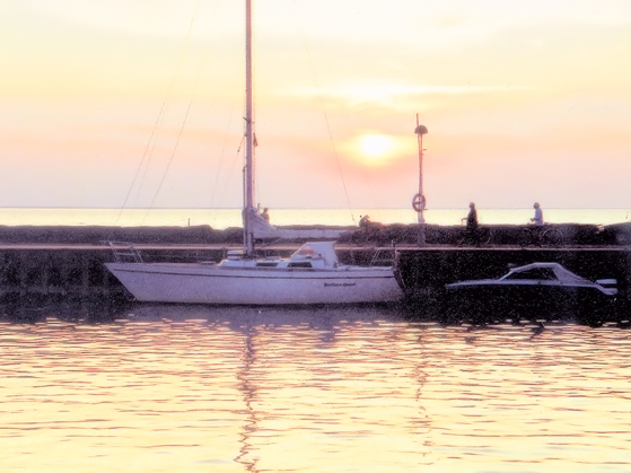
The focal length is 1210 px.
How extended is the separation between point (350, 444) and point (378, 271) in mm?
22983

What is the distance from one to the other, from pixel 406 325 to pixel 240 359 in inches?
366

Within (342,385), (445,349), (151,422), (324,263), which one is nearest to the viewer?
(151,422)

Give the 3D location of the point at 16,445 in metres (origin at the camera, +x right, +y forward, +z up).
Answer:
(-3.87, 15.62, -2.70)

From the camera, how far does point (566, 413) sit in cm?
1829

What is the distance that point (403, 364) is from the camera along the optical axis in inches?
979

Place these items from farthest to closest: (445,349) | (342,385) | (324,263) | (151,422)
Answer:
(324,263) → (445,349) → (342,385) → (151,422)

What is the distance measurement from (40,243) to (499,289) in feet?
115

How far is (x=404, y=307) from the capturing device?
40.0 metres

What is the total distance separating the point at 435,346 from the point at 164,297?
13.4m

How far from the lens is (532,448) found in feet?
50.6

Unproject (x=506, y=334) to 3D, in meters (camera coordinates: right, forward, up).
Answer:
(5.02, 31.68, -2.58)

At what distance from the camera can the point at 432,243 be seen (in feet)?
192

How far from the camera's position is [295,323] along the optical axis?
34566 millimetres

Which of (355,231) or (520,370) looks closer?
(520,370)

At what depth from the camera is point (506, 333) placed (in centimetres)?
3201

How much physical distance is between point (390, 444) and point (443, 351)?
11.7 metres

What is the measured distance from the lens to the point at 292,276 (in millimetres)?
37942

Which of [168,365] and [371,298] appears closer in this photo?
[168,365]

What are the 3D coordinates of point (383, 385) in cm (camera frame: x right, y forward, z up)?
(121, 2159, -267)

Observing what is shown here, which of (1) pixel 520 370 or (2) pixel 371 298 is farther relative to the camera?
(2) pixel 371 298

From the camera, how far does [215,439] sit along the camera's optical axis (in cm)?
1599

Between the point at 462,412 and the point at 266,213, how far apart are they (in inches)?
930
